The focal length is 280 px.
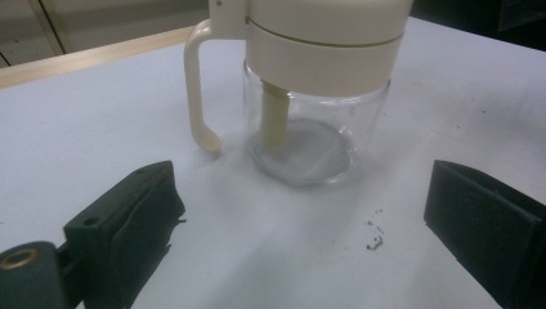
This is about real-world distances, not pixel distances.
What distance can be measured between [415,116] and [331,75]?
162 mm

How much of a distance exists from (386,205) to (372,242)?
0.103 ft

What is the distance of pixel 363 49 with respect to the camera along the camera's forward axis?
12.3 cm

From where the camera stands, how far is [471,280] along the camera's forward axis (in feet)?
0.475

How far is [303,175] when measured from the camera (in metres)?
0.180

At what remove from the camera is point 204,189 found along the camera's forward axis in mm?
178

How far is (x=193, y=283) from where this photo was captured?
5.32 inches

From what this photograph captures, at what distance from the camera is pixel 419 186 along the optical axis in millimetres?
191

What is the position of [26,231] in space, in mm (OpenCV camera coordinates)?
(-133, 41, 149)

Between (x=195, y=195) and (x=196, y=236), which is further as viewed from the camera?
(x=195, y=195)

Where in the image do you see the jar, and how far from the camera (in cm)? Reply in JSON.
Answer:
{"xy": [318, 84], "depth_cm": 13.0}

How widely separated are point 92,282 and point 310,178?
137 millimetres

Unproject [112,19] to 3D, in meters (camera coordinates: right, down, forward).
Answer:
(-0.727, -0.611, 1.254)

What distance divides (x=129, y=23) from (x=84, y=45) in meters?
0.224

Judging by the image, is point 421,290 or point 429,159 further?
point 429,159

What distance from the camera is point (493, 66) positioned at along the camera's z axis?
1.127 ft

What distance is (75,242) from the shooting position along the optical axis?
5.9 centimetres

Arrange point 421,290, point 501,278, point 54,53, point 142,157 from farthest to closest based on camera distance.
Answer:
1. point 54,53
2. point 142,157
3. point 421,290
4. point 501,278
